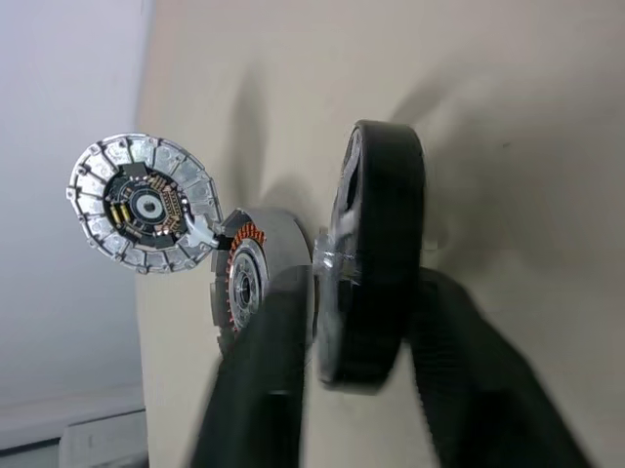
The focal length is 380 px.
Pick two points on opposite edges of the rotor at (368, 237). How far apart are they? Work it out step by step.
Actual span ≈ 6.0 cm
Opposite edges: (354, 389), (380, 122)
Span in the image = sqrt((380 - 354)^2 + (389 - 122)^2) = 268 px
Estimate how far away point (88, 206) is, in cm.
22.9
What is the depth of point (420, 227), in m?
0.075
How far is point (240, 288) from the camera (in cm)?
22.4
